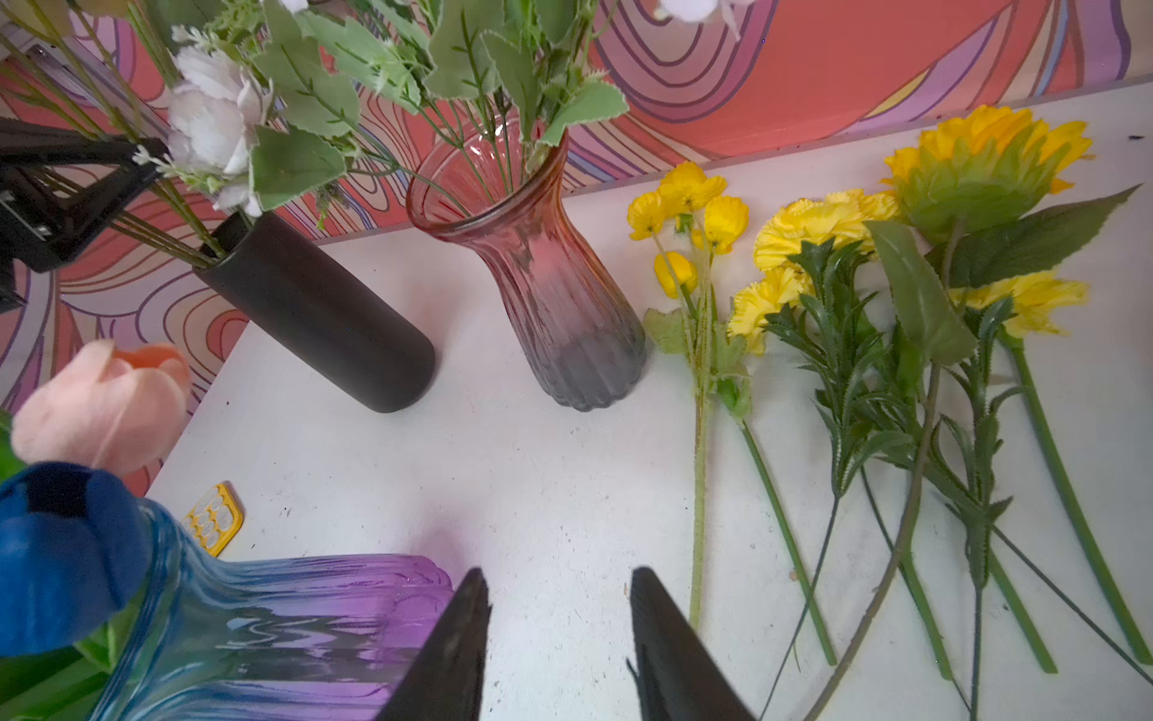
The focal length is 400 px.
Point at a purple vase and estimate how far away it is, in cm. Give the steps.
Pixel: (578, 328)
Edges: (473, 137), (579, 410)
Size in pixels = sqrt((579 - 473)^2 + (410 - 137)^2) = 293 px
Real size ≈ 21.1 cm
Depth = focal length * real size / size in pixels = 400 * 21.1 / 293 = 28.8 cm
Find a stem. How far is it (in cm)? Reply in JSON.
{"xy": [750, 441], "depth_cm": 30.3}
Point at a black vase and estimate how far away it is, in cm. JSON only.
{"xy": [293, 291], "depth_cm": 34.5}
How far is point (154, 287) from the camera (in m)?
0.63
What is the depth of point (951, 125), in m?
0.24
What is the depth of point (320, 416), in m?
0.51
